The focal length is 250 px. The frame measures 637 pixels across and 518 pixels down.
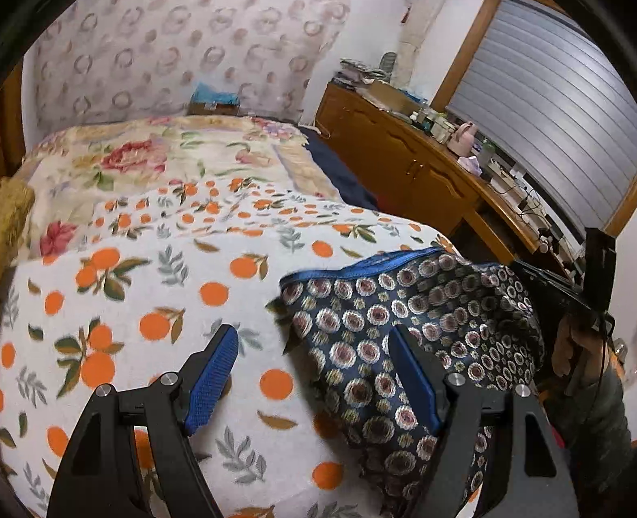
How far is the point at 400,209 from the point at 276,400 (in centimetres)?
143.7

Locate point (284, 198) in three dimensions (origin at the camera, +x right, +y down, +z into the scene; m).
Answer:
(-0.062, -0.110, 0.445)

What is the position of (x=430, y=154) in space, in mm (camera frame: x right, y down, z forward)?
(611, -569, 1181)

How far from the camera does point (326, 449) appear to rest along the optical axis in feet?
0.397

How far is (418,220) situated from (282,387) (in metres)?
1.352

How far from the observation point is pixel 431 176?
3.958 ft

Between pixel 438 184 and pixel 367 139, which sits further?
pixel 367 139

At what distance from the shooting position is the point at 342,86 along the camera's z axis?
164.7 cm

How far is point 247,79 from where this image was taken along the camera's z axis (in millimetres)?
1416

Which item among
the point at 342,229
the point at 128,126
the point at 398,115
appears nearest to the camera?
the point at 342,229

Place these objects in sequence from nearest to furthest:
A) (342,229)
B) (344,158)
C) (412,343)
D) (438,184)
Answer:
(412,343), (342,229), (438,184), (344,158)

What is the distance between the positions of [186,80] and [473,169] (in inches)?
73.40

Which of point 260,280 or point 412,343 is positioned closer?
point 412,343

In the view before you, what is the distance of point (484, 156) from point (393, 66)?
1.080 meters

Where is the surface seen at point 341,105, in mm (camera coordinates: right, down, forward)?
(180, -1179, 1663)

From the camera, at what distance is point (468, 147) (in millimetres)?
1204

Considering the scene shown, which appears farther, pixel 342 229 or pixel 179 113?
pixel 179 113

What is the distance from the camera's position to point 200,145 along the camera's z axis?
78.8cm

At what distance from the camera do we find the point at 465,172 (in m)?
1.057

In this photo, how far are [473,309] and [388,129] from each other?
1473mm

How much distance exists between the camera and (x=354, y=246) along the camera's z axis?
25.4 centimetres

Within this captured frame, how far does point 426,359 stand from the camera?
3.37 inches

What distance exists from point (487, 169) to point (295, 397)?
1.625 m
